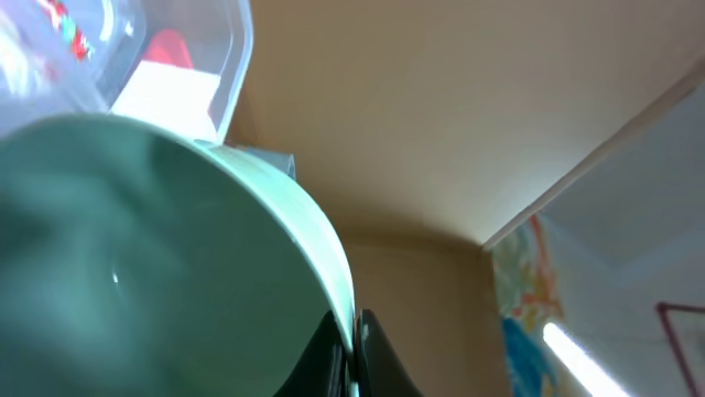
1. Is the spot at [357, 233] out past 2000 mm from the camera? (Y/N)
N.
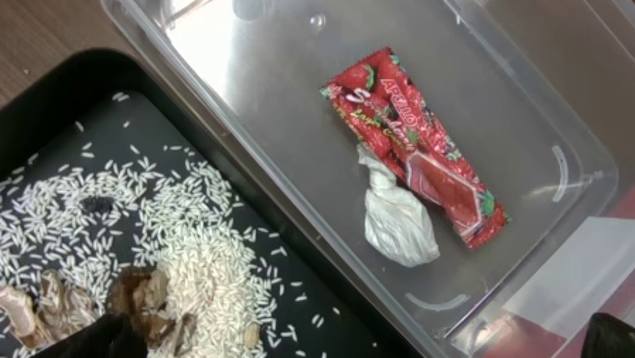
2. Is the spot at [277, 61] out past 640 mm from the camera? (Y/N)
N.
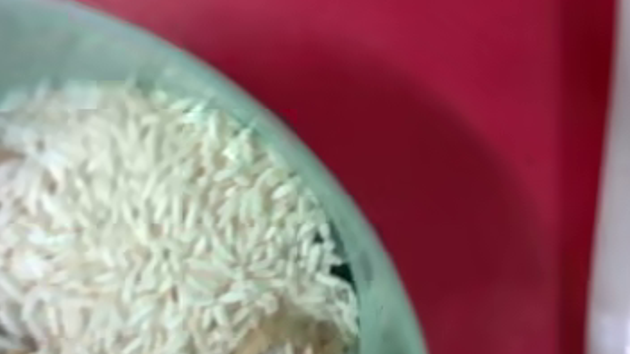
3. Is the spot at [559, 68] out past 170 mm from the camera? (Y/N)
N.
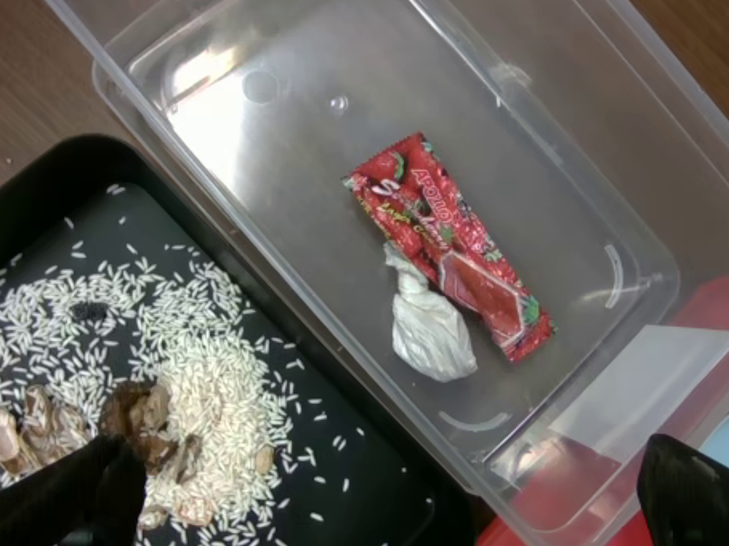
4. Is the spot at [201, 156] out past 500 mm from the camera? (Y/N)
N.
